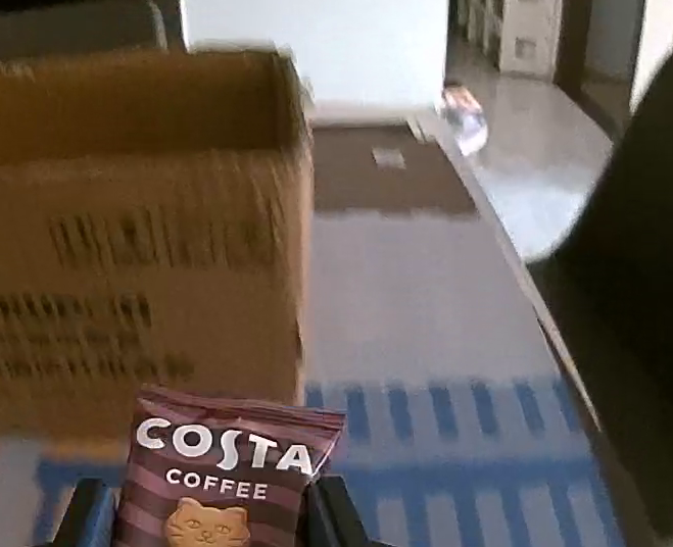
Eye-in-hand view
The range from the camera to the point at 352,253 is 0.435 meters.
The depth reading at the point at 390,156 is 0.574 meters.
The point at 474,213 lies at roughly 0.491 meters from the camera.
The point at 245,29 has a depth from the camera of 1.328 meters.
